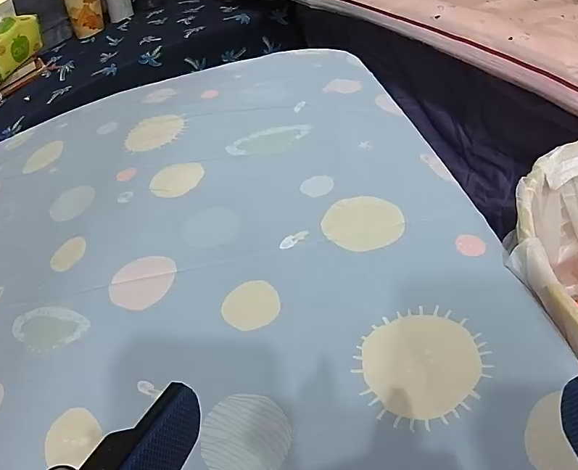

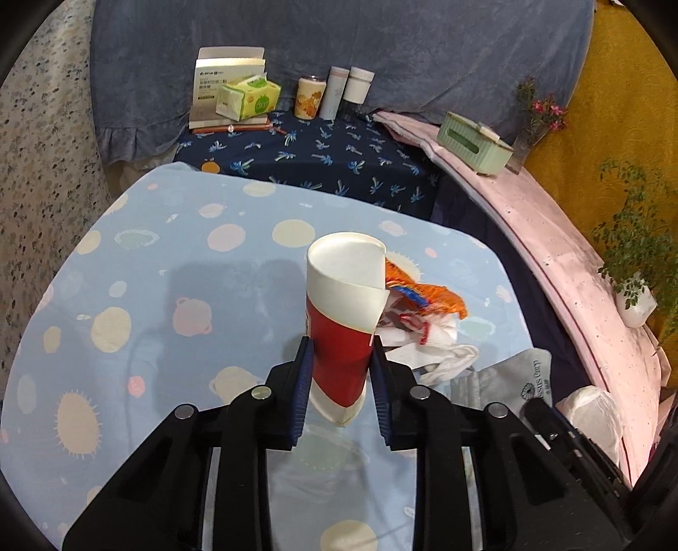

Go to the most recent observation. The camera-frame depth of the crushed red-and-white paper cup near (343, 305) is one hundred three millimetres.
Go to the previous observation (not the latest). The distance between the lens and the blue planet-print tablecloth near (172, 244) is three hundred three millimetres.
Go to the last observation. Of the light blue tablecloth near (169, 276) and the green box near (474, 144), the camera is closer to the light blue tablecloth.
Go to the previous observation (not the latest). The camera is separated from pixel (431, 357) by two hundred fourteen millimetres.
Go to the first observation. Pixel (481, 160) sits seven hundred two millimetres from the camera.
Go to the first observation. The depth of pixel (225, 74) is four hundred ninety-three millimetres.
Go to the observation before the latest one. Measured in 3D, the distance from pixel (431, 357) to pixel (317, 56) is four hundred three millimetres.
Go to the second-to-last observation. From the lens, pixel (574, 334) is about one hundred ninety-seven millimetres away.
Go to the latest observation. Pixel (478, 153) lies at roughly five hundred forty-three millimetres from the camera.
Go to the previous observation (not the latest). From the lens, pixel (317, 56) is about five hundred four millimetres away.
